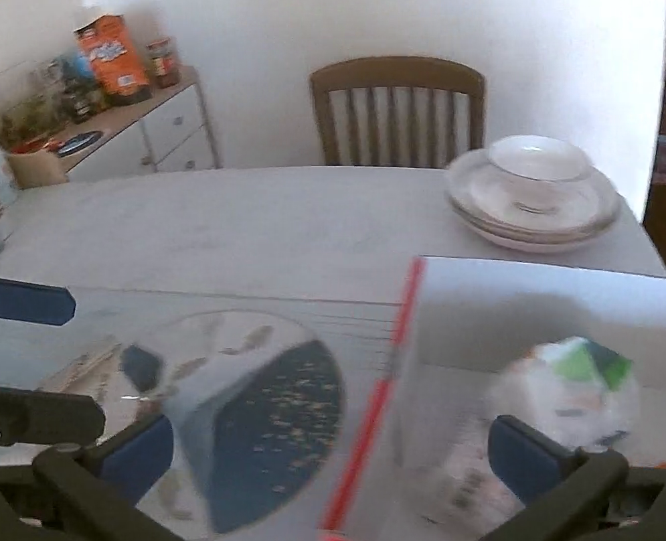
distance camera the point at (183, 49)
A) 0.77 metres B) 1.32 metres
B)
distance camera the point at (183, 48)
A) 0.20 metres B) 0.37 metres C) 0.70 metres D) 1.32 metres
D)
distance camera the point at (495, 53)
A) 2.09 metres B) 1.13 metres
B)
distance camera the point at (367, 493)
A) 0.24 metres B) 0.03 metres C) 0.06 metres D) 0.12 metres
A)
